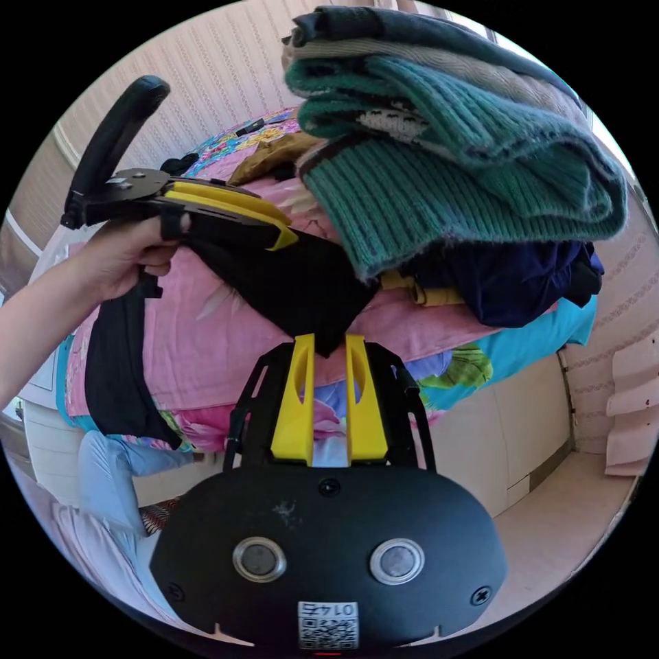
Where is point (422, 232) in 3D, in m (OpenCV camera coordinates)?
(0.040, -0.046, 0.072)

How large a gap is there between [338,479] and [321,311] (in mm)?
126

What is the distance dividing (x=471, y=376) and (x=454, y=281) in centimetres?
8.9

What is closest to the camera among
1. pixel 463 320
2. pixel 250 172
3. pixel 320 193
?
pixel 320 193

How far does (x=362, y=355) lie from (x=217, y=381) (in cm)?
14.2

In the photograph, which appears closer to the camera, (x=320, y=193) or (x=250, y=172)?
(x=320, y=193)

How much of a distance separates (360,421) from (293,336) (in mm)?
104

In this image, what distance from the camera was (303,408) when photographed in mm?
73

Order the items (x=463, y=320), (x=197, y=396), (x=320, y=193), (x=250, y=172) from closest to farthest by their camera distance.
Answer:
(x=320, y=193), (x=463, y=320), (x=197, y=396), (x=250, y=172)

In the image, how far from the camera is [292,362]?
0.308 feet

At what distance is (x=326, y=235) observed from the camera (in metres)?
0.188

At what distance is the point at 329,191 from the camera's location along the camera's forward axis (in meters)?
0.087

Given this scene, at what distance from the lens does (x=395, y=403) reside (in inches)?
2.94

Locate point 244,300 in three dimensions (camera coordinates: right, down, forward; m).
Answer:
(-0.086, -0.037, 0.178)

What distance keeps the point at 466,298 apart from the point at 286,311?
0.143 meters

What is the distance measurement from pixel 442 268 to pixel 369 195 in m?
0.070

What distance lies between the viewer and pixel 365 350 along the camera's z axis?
0.103 metres

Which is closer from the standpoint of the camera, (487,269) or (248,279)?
(487,269)

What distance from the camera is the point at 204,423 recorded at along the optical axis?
0.563ft

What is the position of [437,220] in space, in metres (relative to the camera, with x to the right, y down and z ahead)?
(0.046, -0.051, 0.067)

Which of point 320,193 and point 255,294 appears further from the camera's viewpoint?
point 255,294

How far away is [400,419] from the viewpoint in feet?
0.224

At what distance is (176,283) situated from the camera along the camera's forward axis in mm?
207
